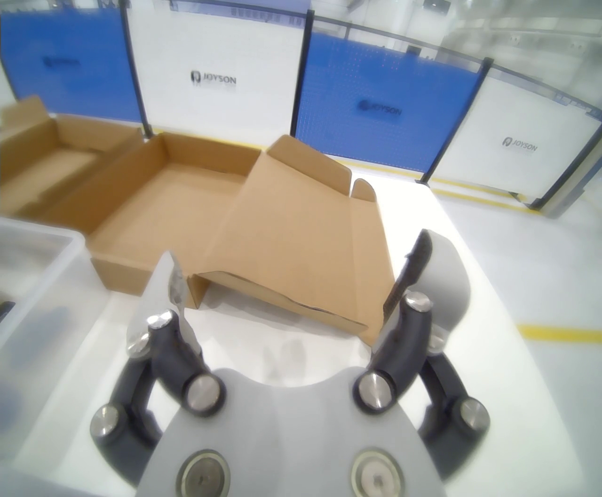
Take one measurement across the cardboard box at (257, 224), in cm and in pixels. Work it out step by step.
Real size ≈ 48.8 cm
Edge pixels: (78, 187), (387, 252)
Size in the image = √((387 − 78)² + (252 − 187)²) = 316 px
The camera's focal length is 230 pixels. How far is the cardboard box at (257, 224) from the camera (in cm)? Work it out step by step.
Distance from the camera = focal length × real size ÷ size in the image = 230 × 48.8 ÷ 316 = 35.5 cm
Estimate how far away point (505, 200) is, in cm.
268.9
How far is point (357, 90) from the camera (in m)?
1.971
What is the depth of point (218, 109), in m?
2.159
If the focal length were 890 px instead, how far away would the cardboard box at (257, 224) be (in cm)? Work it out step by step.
Distance from the camera = focal length × real size ÷ size in the image = 890 × 48.8 ÷ 316 = 137.4 cm
